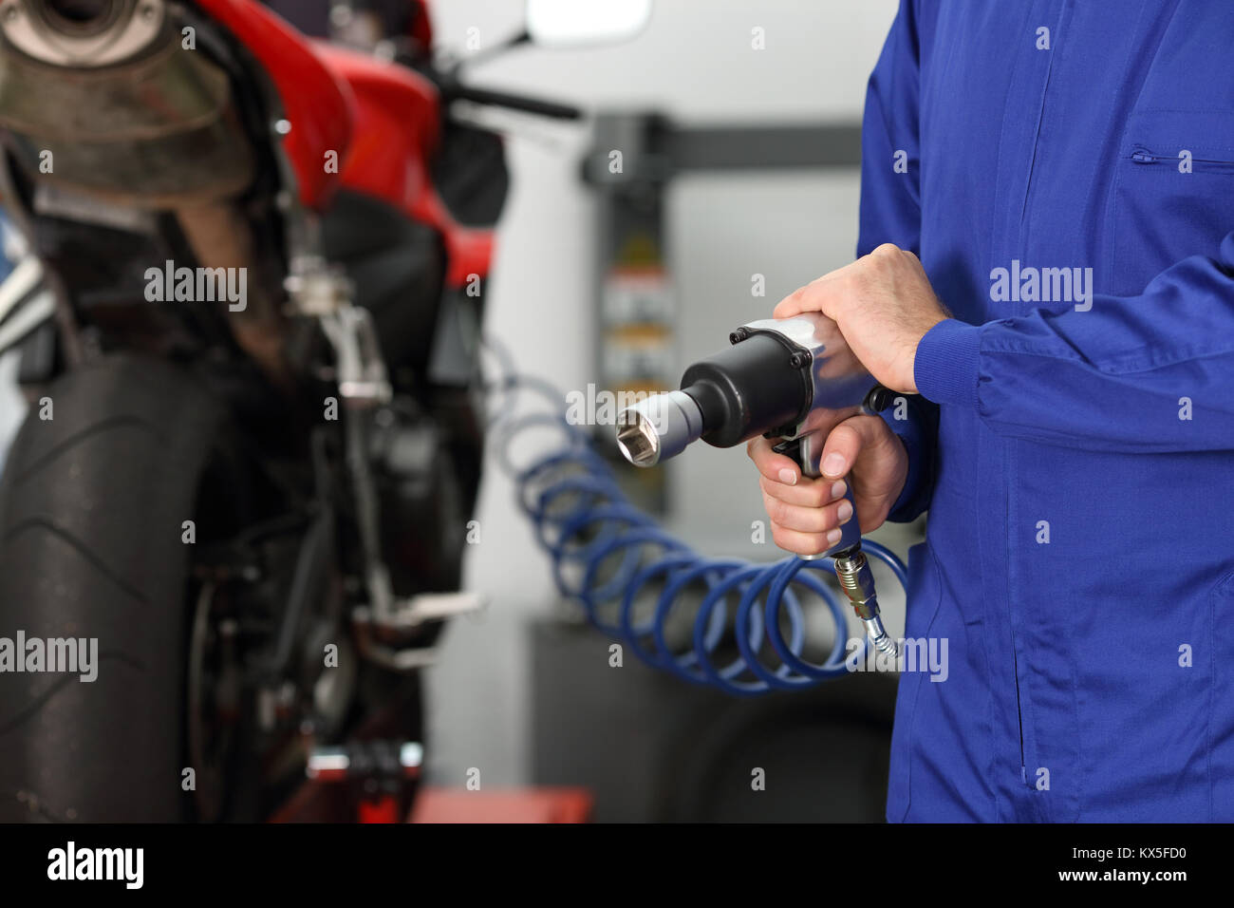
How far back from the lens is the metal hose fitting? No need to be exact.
103 cm
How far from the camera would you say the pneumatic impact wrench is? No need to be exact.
89 cm
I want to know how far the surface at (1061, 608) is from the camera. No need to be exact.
93 cm
